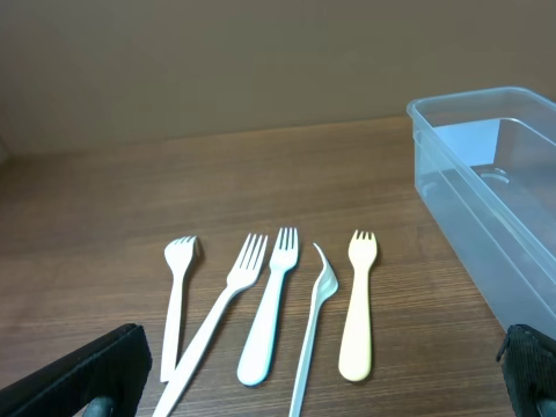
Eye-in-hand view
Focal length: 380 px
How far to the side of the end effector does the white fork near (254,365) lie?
left by 2.0 inches

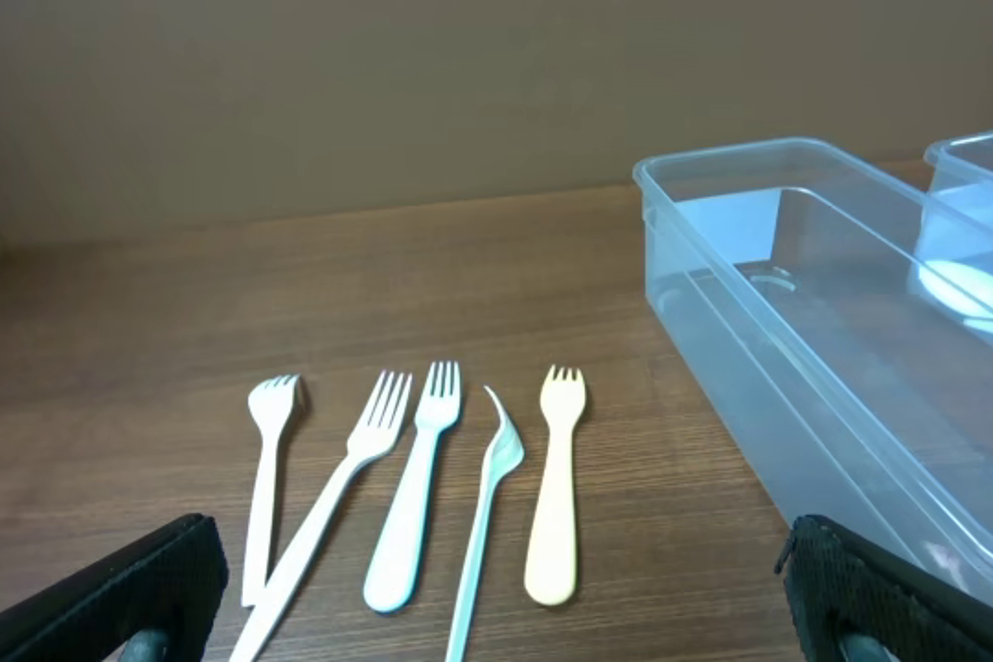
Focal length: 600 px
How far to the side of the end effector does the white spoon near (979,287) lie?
right by 9.7 inches

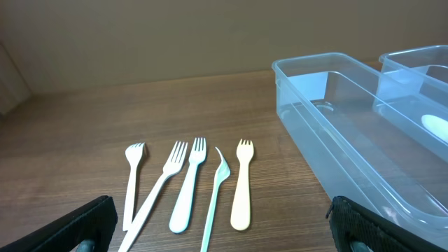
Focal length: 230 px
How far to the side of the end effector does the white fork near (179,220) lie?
left by 2.1 inches

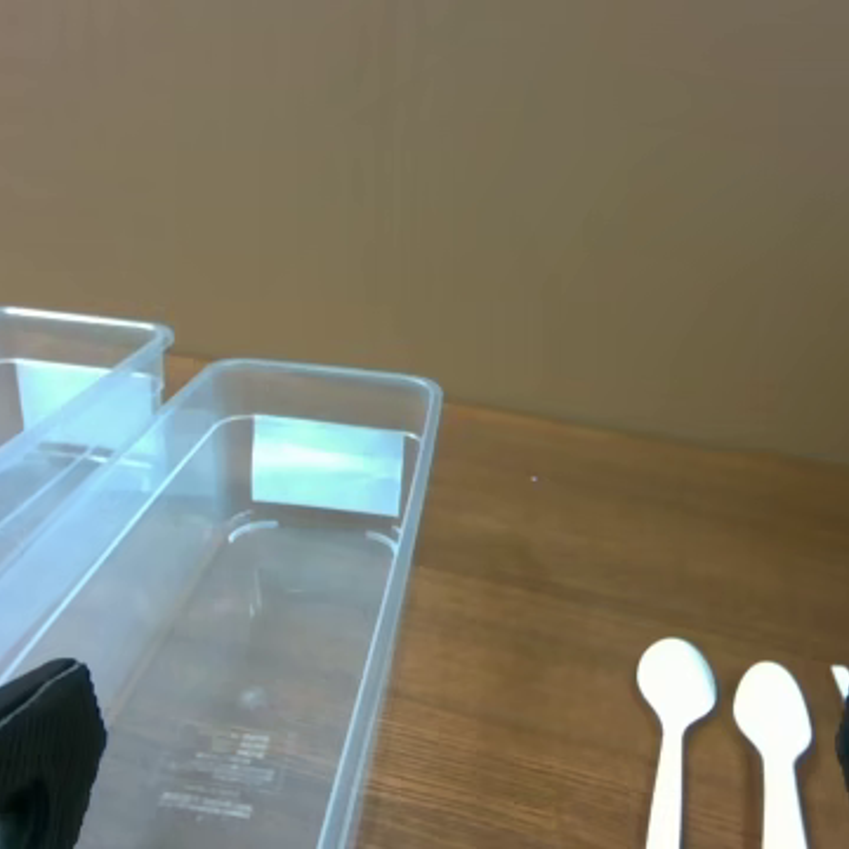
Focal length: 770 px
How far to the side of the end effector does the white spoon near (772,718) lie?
right by 5.3 inches

